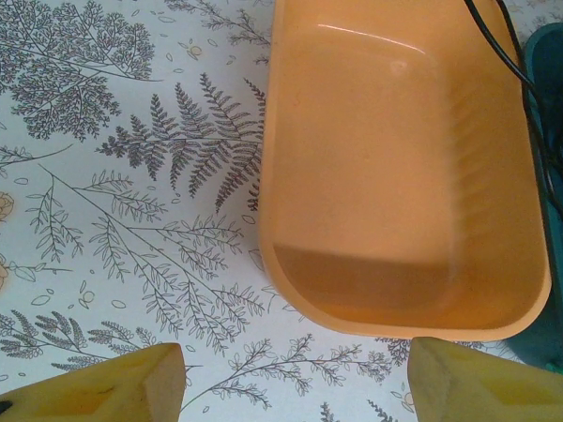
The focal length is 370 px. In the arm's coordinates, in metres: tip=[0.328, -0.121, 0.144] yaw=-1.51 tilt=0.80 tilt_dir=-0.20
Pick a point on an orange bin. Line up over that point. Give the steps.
Orange bin: pixel (399, 188)
Spot straight below the gripper: (239, 352)
Gap right in the image: about 0.110 m
Gap up in the image: about 0.110 m
Image right, in the arm's axes = (cos(yaw), sin(yaw)) = (cos(-1.51), sin(-1.51)) = (0.061, -0.998)
Image up, in the arm's axes = (-sin(yaw), cos(yaw)) = (0.998, 0.061)
Move = gap right * image right + gap up * image up = 0.110 * (0.061, -0.998) + 0.110 * (0.998, 0.061) = (0.116, -0.103) m
Goal = tip + move = (0.328, -0.121) + (0.116, -0.103) = (0.444, -0.224) m
Length of the move = sqrt(0.116^2 + (-0.103)^2) = 0.155 m
Lined up already (within 0.02 m)? 0.155 >= 0.02, so no
